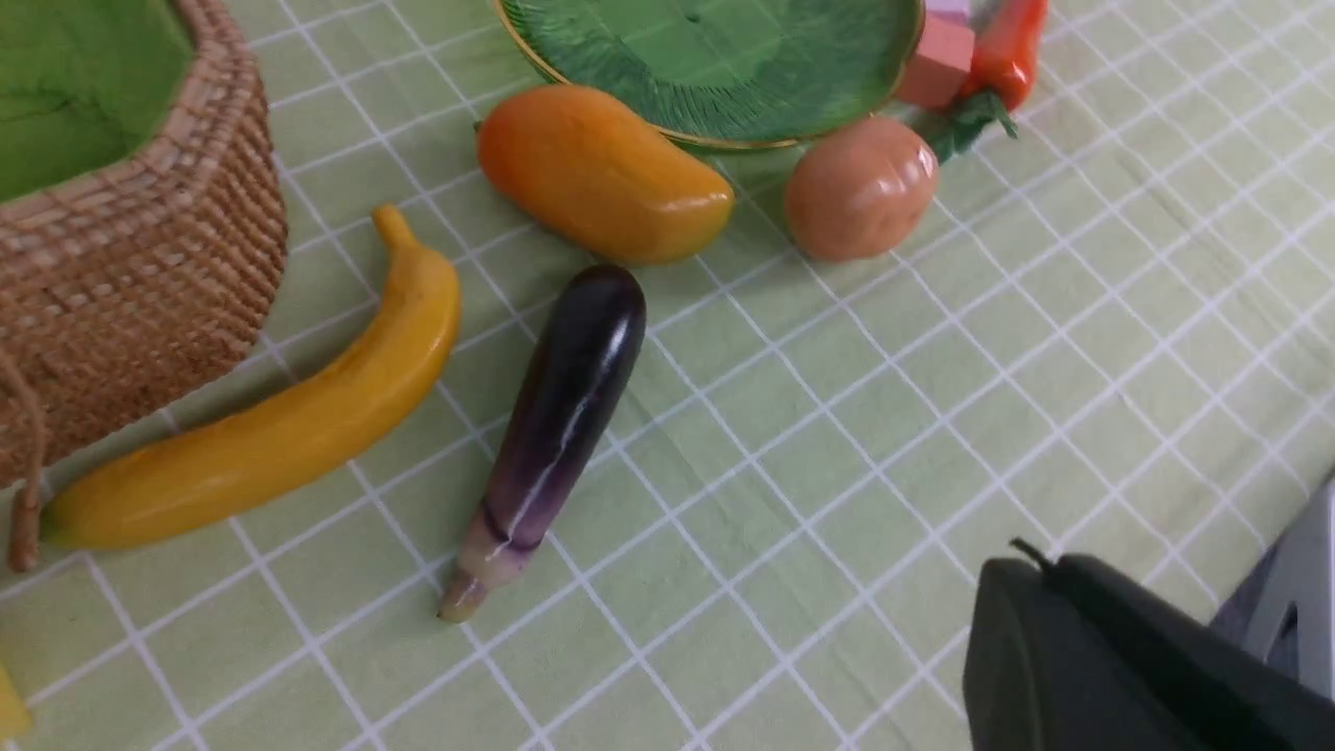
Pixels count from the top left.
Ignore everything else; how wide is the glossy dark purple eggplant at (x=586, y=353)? about 34 millimeters
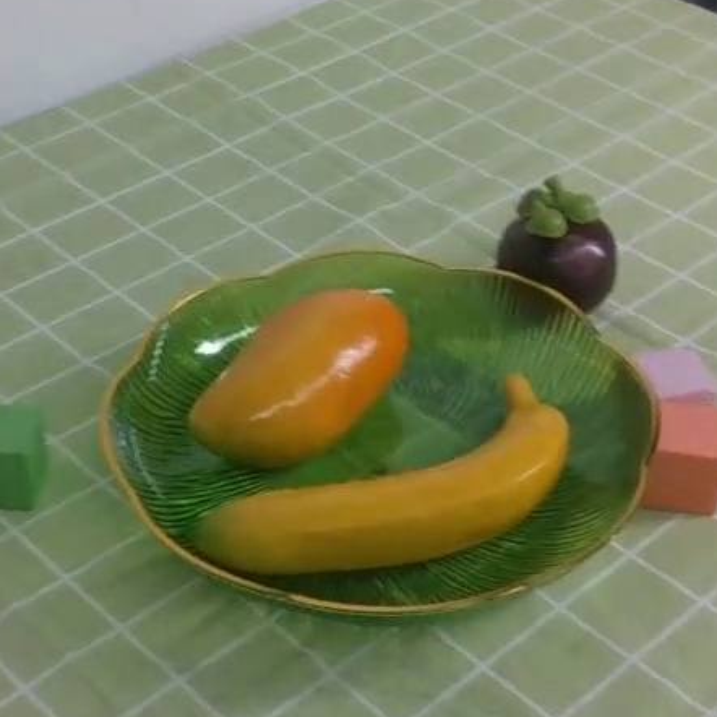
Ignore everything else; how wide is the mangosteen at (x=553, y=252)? about 57 millimeters
